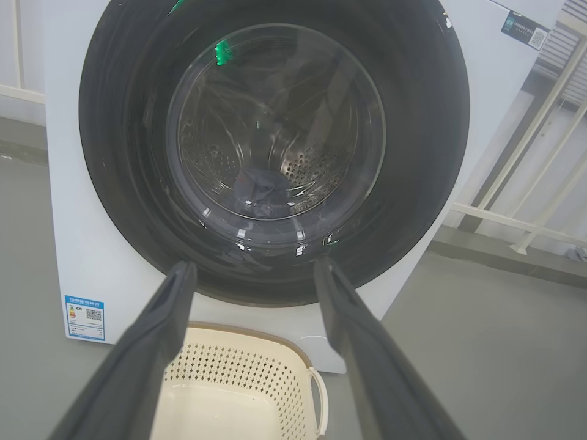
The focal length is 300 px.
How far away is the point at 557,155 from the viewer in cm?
135.8

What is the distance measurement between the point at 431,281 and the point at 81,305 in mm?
1158

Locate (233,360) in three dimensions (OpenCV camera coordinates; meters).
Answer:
(-0.110, 0.256, 0.542)

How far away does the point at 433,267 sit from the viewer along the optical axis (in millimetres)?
1326

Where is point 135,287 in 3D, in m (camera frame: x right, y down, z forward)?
(-0.265, 0.114, 0.480)

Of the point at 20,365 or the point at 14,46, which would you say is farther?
the point at 14,46

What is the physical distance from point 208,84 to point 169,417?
526 millimetres

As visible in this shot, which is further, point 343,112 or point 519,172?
point 519,172

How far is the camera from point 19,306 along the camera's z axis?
54.1cm

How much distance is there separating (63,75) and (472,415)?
98.0cm

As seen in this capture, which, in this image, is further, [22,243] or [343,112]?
[22,243]

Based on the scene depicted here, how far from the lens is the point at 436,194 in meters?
0.412

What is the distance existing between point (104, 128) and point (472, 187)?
5.019 ft

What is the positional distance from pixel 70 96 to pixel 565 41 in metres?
1.516

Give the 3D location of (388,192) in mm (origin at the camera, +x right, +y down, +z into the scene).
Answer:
(129, -38, 422)

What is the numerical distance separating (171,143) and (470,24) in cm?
40.1

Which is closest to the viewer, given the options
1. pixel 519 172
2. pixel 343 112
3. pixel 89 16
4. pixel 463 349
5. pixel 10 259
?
pixel 89 16

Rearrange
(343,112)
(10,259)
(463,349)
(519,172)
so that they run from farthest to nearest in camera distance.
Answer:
(519,172)
(463,349)
(10,259)
(343,112)

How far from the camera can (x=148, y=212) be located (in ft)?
1.288

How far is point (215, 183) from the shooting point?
0.439 m

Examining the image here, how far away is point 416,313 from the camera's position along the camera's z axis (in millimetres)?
991

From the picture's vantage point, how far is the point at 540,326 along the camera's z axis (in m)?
1.142

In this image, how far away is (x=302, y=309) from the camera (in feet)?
1.799
